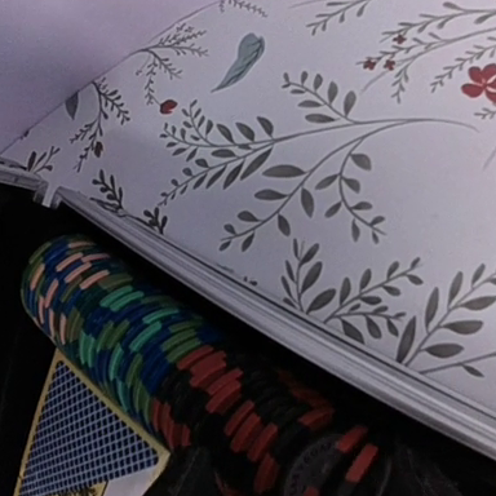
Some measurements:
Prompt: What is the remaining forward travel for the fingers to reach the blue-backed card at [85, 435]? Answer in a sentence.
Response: The along-axis distance from the fingertips to the blue-backed card at [85, 435] works out to 2.8 centimetres.

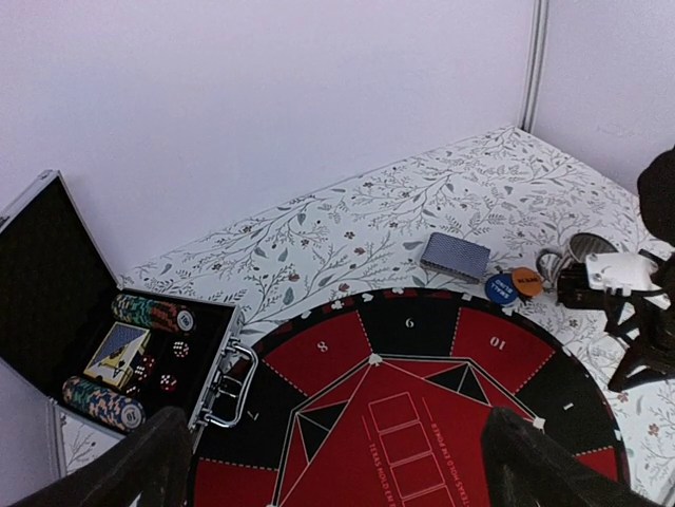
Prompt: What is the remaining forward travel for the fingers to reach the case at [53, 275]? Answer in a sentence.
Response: The along-axis distance from the fingertips to the case at [53, 275] works out to 23.6 centimetres.

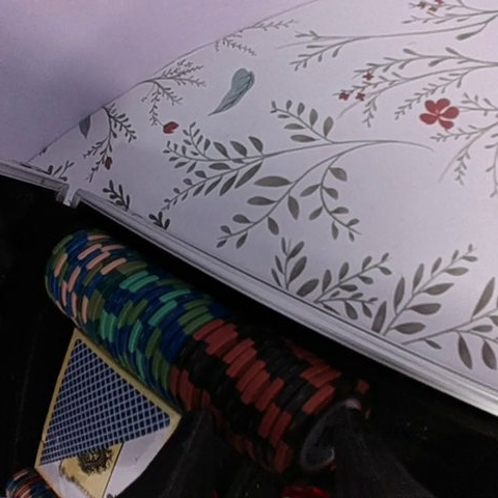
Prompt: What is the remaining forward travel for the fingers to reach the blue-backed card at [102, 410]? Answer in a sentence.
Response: The along-axis distance from the fingertips to the blue-backed card at [102, 410] works out to 1.9 centimetres.

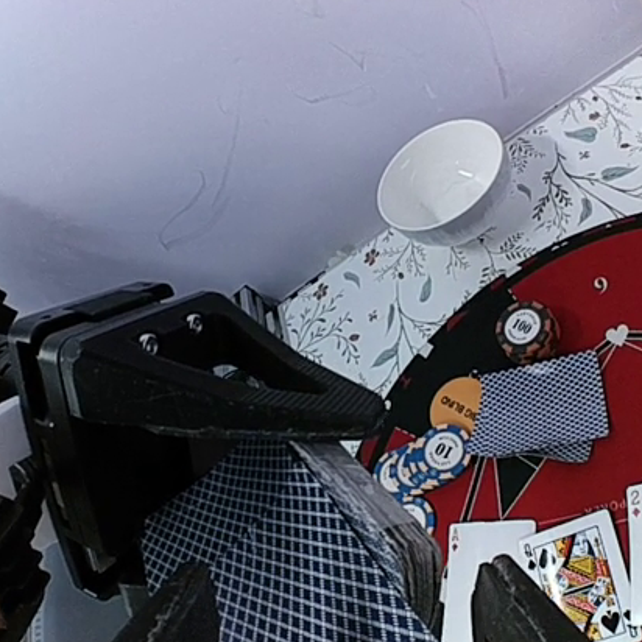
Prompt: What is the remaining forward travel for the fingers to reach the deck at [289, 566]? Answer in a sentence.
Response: The along-axis distance from the fingertips to the deck at [289, 566] works out to 1.1 centimetres.

